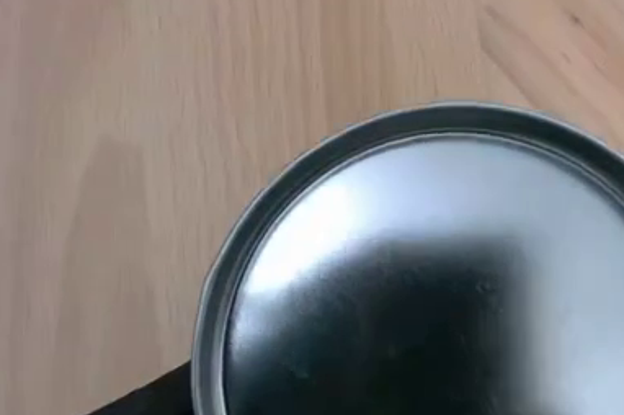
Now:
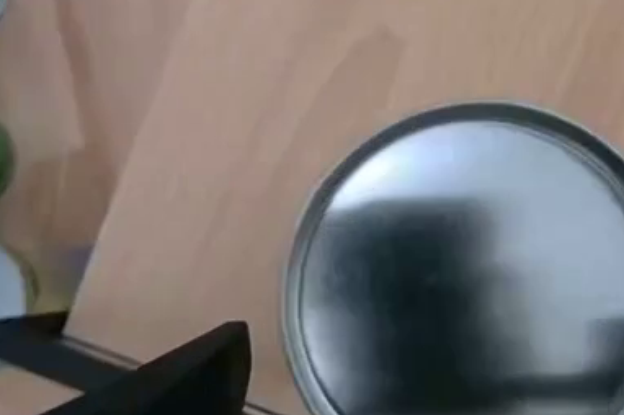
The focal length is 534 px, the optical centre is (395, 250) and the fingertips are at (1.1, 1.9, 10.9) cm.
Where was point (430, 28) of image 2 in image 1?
[158, 116]
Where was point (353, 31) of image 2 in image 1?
[77, 156]
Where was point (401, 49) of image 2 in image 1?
[138, 157]
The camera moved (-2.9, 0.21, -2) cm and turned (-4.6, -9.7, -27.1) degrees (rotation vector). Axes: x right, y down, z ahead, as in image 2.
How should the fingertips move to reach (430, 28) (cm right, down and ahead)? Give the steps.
Match in image 1: (158, 116)
Lens distortion: small
With the camera's turn undone = (158, 116) rotated by (4.6, 9.7, 27.1) degrees = (344, 6)
Disparity in x = 344 − 430 = -86 px
Pixels from centre = 344 − 395 = -51 px
Depth = (focal length × move right − pixels from centre × move ahead) / disparity = (534 × (-2.9) − (-51) × (-2)) / (-86) = (-1548.6 − 102) / (-86) = -1650.6 / (-86) = 19.2 cm
Right of the camera = (x − centre x) × depth / focal length = (430 − 395) × 19.2 / 534 = 1.3 cm
Down from the camera = (y − centre y) × depth / focal length = (28 − 250) × 19.2 / 534 = -8.0 cm
Offset = (right, down, depth) − fingertips = (1.3, -8.0, 19.2) − (1.1, 1.9, 10.9) = (0.2, -9.9, 8.3) cm
If I closed now, would that point be between the fingertips? no
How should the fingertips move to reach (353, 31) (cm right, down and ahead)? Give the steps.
Match in image 1: (77, 156)
Lens distortion: small
With the camera's turn undone = (77, 156) rotated by (4.6, 9.7, 27.1) degrees = (261, 12)
Disparity in x = 261 − 353 = -92 px
Pixels from centre = 261 − 395 = -134 px
Depth = (focal length × move right − pixels from centre × move ahead) / disparity = (534 × (-2.9) − (-134) × (-2)) / (-92) = (-1548.6 − 268) / (-92) = -1816.6 / (-92) = 19.7 cm
Right of the camera = (x − centre x) × depth / focal length = (353 − 395) × 19.7 / 534 = -1.5 cm
Down from the camera = (y − centre y) × depth / focal length = (31 − 250) × 19.7 / 534 = -8.1 cm
Offset = (right, down, depth) − fingertips = (-1.5, -8.1, 19.7) − (1.1, 1.9, 10.9) = (-2.6, -10.0, 8.8) cm
If I closed now, would that point be between the fingertips? no
